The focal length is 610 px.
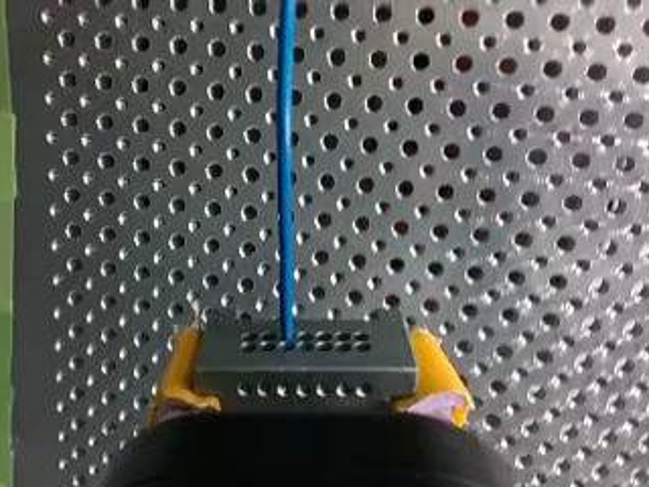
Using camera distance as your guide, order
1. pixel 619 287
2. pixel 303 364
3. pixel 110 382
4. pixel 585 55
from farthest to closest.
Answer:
pixel 110 382
pixel 619 287
pixel 585 55
pixel 303 364

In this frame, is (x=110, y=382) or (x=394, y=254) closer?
(x=394, y=254)

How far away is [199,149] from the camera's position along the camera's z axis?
1.063 ft

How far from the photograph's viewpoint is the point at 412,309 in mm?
326

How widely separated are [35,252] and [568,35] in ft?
0.983

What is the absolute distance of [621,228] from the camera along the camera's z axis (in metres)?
0.305

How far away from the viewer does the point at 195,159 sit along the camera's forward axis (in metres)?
0.321

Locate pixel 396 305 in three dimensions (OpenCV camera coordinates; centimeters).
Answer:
(3.9, 3.3, 32.9)

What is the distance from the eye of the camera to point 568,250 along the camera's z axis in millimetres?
312

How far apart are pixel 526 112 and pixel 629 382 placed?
150 millimetres

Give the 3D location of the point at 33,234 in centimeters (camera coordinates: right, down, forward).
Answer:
(-16.6, -0.5, 34.2)

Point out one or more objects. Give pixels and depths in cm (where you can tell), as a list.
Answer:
- perforated table (522, 203): 30.9 cm
- dark connector (307, 352): 11.4 cm
- blue cable (286, 183)

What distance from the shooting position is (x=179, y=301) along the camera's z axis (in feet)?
1.119

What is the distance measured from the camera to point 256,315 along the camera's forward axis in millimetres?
338

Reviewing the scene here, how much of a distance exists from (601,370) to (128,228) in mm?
262

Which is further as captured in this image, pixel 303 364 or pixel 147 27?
pixel 147 27

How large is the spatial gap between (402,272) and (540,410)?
0.346ft

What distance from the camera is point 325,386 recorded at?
110 mm
